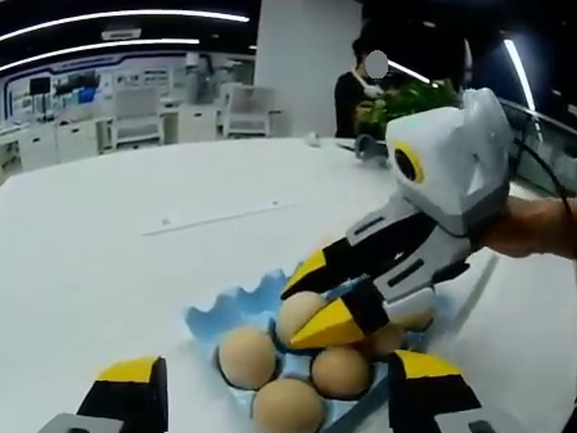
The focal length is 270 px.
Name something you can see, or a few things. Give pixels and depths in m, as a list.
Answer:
- blue egg tray (219, 316): 0.220 m
- green plant (405, 104): 0.693 m
- white table (85, 264): 0.278 m

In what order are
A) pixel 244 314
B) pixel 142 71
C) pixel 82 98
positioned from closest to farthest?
pixel 244 314 < pixel 82 98 < pixel 142 71

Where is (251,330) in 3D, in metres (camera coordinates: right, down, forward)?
(-0.025, 0.079, 0.176)

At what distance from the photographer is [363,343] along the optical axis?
18.2 centimetres

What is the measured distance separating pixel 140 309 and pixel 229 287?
0.100 meters

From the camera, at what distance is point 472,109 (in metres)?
0.117

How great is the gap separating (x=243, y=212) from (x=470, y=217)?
14.67 inches

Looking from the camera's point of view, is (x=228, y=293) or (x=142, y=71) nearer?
(x=228, y=293)

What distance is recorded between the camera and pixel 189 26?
4762mm

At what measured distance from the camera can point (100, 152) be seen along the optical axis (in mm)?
1978

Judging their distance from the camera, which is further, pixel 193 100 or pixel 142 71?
pixel 142 71

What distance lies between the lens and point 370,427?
0.154 m

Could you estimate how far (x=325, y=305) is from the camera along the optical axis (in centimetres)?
17.4

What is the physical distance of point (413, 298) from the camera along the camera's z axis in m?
0.142

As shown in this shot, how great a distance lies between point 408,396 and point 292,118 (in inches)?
130.14

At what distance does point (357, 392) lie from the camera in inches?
5.92

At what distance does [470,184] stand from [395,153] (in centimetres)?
5.2

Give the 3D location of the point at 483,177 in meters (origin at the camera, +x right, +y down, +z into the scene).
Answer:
(0.111, -0.023, 0.125)
